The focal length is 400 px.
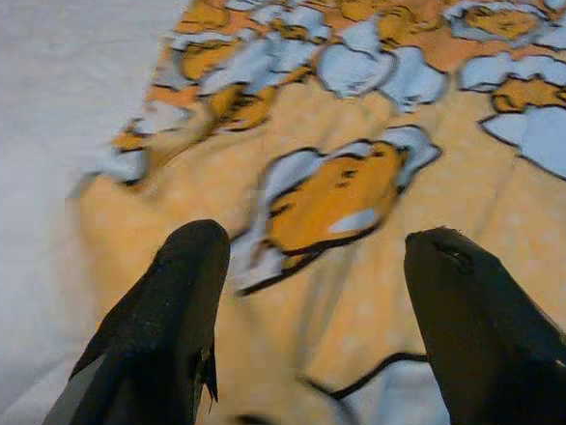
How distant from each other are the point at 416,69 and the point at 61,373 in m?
0.494

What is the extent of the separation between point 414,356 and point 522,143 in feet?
0.800

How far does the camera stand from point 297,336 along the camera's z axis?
26.0 cm

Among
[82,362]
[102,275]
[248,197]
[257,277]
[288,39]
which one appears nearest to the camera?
[82,362]

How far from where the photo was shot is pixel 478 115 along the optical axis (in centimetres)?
41.1

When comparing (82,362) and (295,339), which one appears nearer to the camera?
(82,362)

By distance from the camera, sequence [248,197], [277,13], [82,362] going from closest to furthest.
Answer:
[82,362], [248,197], [277,13]

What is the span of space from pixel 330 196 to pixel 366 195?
0.097 feet

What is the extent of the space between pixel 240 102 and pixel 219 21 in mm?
320

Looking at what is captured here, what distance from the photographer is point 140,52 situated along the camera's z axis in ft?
2.074

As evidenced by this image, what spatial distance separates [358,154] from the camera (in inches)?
14.48

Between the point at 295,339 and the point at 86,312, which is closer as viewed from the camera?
the point at 295,339

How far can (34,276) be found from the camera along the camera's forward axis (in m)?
0.321

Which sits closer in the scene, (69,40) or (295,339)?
(295,339)

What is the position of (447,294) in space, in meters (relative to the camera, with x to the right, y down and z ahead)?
(0.034, 0.017, 0.080)

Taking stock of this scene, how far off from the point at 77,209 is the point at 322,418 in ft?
0.716

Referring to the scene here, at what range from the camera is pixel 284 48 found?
55.9 cm

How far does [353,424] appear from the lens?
253 mm

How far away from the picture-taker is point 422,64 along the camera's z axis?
505 millimetres

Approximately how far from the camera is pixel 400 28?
59.5cm

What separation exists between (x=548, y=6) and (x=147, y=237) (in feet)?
2.420

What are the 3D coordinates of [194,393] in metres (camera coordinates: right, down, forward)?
(-0.017, 0.034, 0.074)

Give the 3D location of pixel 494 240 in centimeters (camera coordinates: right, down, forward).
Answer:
(16.2, 2.1, 30.0)
